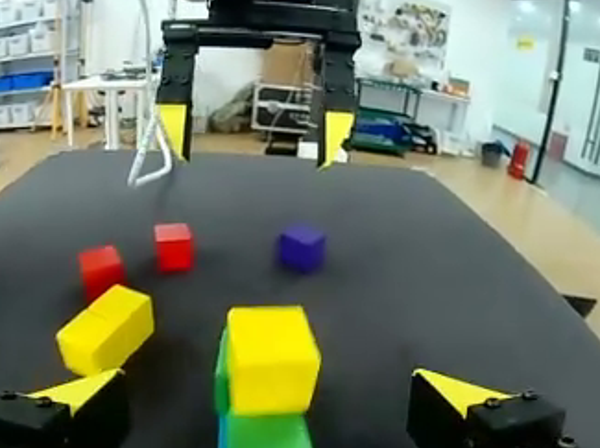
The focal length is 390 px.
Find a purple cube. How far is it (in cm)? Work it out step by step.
Location: (301, 244)
Endpoints: (300, 225), (300, 271)
Size in the image = 271 − 225 = 46 px
Actual size ≈ 4.1 cm
Distance from the camera = focal length × actual size ÷ size in the image = 390 × 4.1 ÷ 46 = 34.8 cm
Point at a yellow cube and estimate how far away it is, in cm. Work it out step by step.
Location: (274, 354)
Endpoints: (227, 362), (320, 359)
Size in the image = √((320 − 227)² + (362 − 359)²) = 93 px
Actual size ≈ 3.1 cm
Distance from the camera = focal length × actual size ÷ size in the image = 390 × 3.1 ÷ 93 = 13.0 cm
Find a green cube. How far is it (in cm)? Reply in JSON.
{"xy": [268, 447], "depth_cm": 12.6}
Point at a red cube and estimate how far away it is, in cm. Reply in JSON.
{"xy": [174, 238], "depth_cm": 31.6}
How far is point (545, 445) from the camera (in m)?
0.06
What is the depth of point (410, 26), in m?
3.84
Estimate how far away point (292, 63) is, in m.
3.70
